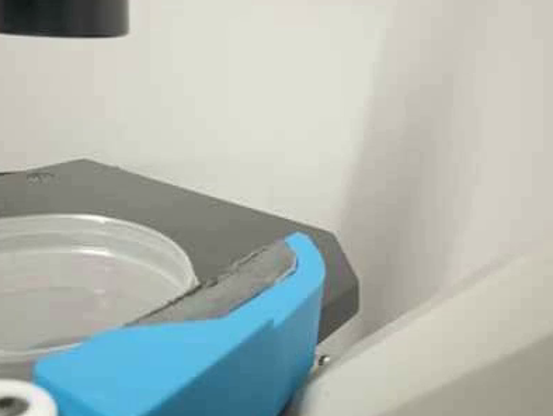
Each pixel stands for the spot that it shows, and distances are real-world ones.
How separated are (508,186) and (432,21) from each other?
3.63 inches

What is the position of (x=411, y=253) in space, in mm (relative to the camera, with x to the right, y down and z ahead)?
(77, 26, 358)

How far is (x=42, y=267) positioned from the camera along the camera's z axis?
0.597ft

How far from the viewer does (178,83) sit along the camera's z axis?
0.427 metres

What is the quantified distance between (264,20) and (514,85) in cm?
15.2

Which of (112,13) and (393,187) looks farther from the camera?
(393,187)

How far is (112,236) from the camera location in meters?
0.196

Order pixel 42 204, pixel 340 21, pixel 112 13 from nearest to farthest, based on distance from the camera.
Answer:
1. pixel 112 13
2. pixel 42 204
3. pixel 340 21

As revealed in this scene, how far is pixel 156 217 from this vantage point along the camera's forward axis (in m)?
0.244

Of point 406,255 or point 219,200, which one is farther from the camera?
point 406,255

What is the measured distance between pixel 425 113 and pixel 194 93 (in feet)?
0.541

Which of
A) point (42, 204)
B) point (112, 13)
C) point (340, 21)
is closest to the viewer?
point (112, 13)

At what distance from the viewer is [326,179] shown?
1.235ft

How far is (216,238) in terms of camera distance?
0.227 m

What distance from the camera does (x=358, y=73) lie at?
1.146 ft

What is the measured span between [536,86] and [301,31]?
0.440 feet

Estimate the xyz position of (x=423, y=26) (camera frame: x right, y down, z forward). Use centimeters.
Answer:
(7.6, -9.5, 32.4)

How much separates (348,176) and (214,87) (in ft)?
0.373

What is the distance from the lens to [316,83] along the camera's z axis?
36.6 centimetres

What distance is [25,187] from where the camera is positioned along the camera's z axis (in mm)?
267

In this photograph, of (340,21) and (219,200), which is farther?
(340,21)

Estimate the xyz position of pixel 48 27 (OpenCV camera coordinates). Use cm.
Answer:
(-6.5, -5.1, 16.8)

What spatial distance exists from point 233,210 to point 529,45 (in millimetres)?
163
